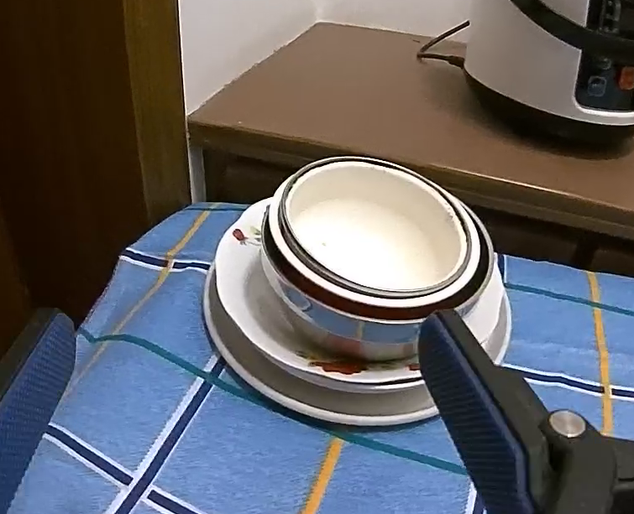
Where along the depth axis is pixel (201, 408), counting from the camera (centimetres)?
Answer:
About 27.2 cm.
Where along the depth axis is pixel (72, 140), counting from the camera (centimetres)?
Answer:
About 39.9 cm.
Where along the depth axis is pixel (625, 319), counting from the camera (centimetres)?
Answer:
About 33.8 cm.
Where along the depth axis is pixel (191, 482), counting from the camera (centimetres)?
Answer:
About 23.7 cm.
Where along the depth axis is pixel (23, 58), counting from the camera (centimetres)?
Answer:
About 36.2 cm.
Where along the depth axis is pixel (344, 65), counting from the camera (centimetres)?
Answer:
About 58.4 cm.
